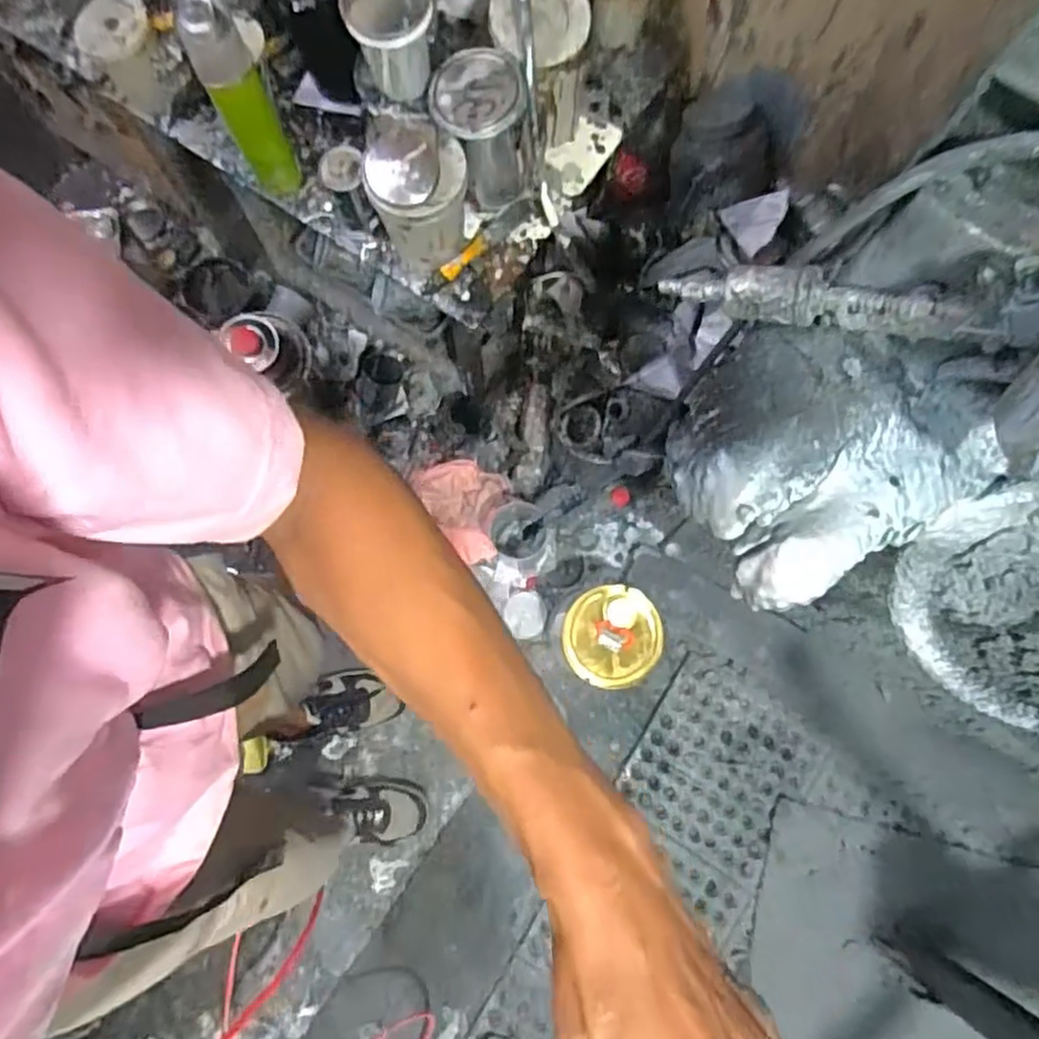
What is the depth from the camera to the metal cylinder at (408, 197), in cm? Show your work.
Edges: (417, 115), (417, 278)
Physical span across the line of sight ≈ 19.0 cm
Apparent span = 278 - 115 = 163 px
Focal length ≈ 690 px
Distance = focal length × physical span / apparent span = 690 × 19.0 / 163 = 80.4 cm
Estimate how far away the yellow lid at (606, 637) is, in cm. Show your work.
Edges: (612, 583), (612, 690)
Physical span across the line of sight ≈ 17.6 cm
Apparent span = 690 - 583 = 107 px
Distance = focal length × physical span / apparent span = 690 × 17.6 / 107 = 113.5 cm
